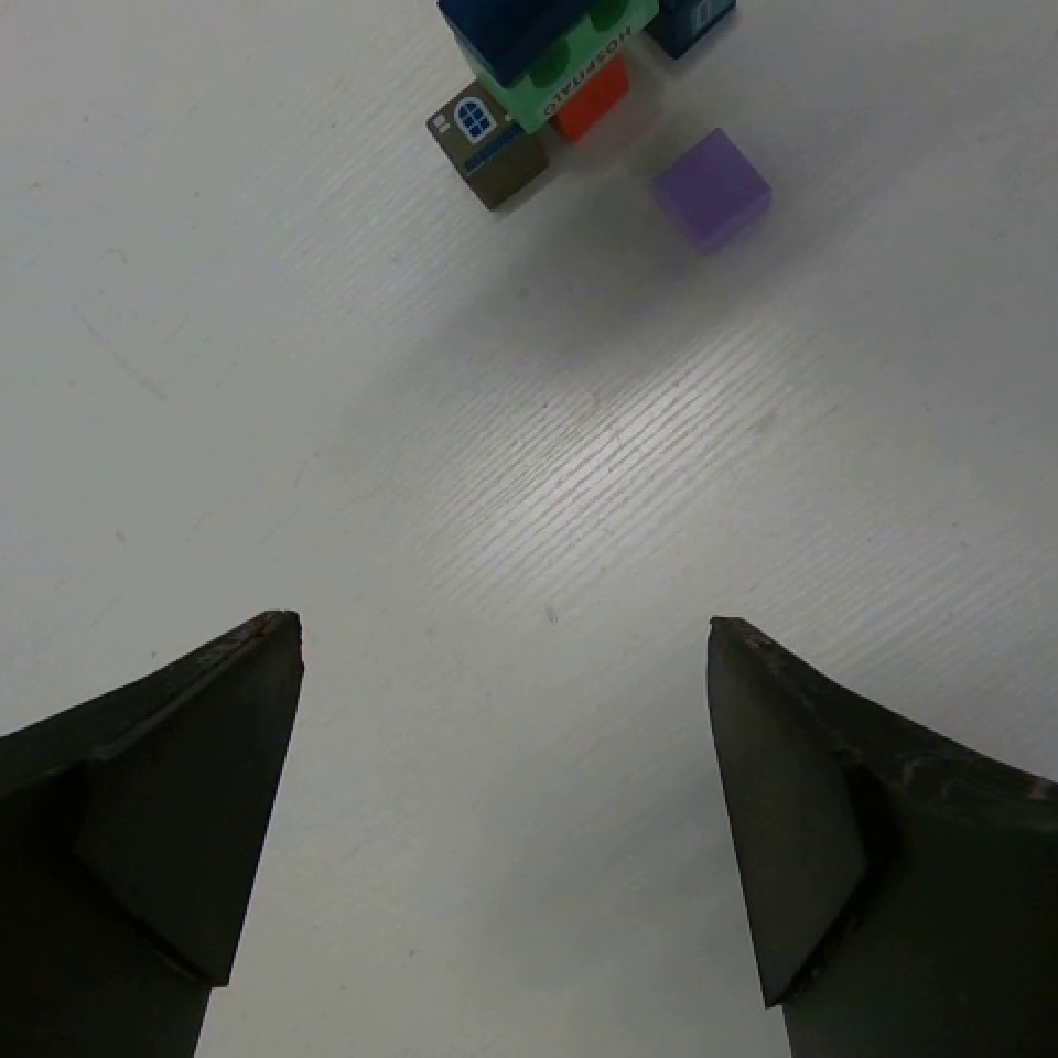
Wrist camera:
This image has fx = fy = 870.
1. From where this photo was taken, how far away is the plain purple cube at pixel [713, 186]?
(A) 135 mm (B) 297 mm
(B)
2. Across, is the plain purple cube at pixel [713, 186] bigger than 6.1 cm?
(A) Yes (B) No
(B)
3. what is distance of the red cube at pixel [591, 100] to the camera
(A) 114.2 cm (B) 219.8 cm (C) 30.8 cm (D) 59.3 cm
(C)
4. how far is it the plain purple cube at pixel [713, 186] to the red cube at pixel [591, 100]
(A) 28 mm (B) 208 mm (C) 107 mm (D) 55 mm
(D)
